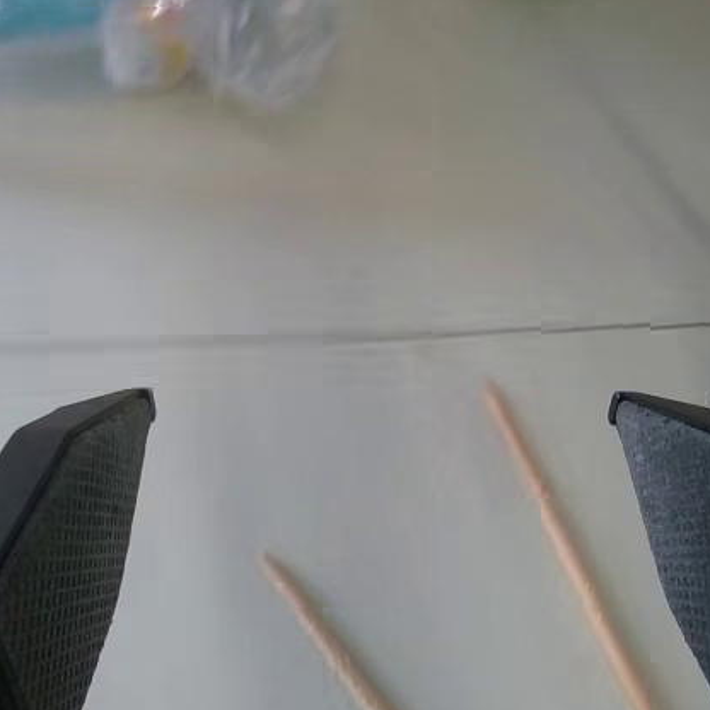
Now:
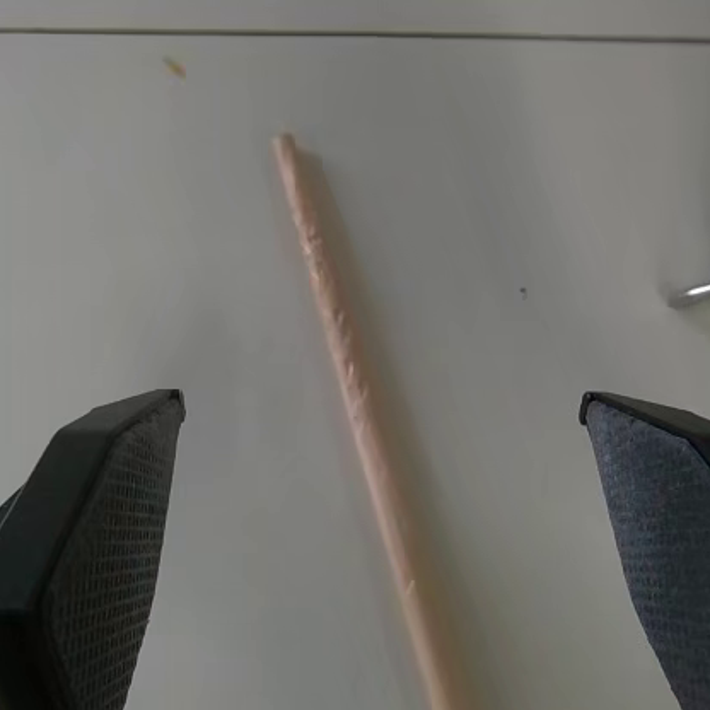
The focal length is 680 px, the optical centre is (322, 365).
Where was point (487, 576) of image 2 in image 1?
[640, 624]
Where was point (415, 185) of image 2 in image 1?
[548, 403]
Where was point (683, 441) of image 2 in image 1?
on the gripper
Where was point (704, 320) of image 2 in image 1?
out of view
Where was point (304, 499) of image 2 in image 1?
[522, 580]
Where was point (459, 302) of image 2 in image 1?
[587, 466]
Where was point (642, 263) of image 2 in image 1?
hidden
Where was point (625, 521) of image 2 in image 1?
on the gripper
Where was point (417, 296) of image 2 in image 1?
[562, 464]
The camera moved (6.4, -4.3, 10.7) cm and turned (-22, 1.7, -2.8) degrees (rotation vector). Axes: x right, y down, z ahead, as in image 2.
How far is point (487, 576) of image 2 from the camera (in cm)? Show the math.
Same point in image 1: (640, 624)
Lens distortion: small
Without the rotation = (640, 624) rotated by (22, -1.7, 2.8) degrees = (589, 363)
Shift in y = 363 − 576 = -213 px
Pixels from centre = 363 − 365 = -2 px
Depth = (focal length × move down − pixels from centre × move ahead) / shift = (680 × (-4.3) − (-2) × 10.7) / (-213) = (-2924 − (-21.4)) / (-213) = -2902.6 / (-213) = 13.6 cm
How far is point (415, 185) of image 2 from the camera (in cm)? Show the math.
Same point in image 1: (548, 403)
Lens distortion: small
Without the rotation = (548, 403) rotated by (22, -1.7, 2.8) degrees = (541, 146)
Shift in x = 541 − 415 = 126 px
Pixels from centre = 541 − 322 = 219 px
Depth = (focal length × move right − pixels from centre × move ahead) / shift = (680 × 6.4 − 219 × 10.7) / 126 = (4352 − 2343.3) / 126 = 2008.7 / 126 = 15.9 cm
